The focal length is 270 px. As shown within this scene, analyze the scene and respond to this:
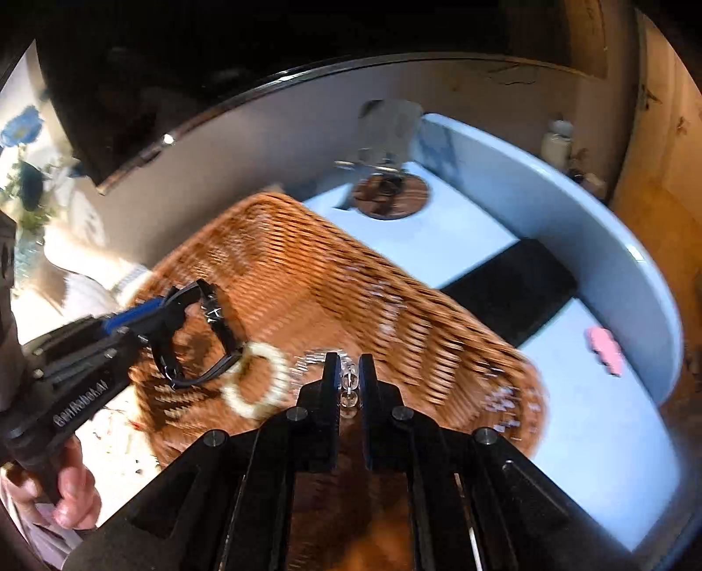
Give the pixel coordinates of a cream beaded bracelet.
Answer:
(257, 387)

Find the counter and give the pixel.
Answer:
(592,422)

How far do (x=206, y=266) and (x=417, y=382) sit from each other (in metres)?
0.212

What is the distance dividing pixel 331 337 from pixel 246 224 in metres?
0.137

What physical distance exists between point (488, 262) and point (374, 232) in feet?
0.392

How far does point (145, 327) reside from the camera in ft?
0.399

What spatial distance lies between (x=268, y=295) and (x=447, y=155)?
258 mm

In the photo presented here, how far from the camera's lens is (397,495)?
0.122m

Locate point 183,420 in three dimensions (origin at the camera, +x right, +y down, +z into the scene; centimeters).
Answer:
(-11.8, 9.1, 14.9)

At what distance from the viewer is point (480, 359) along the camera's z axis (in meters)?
0.121

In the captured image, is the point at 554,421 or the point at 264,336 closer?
the point at 554,421

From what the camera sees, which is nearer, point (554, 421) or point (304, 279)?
point (554, 421)

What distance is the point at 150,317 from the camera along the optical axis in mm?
129

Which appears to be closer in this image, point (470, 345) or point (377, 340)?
point (470, 345)

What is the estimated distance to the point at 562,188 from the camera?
0.515 feet

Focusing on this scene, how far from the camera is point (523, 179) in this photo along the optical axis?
194mm

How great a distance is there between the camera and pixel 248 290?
242 mm

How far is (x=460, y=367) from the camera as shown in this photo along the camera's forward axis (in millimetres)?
133

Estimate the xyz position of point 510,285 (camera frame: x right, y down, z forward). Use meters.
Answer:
(0.133, -0.006, 0.195)
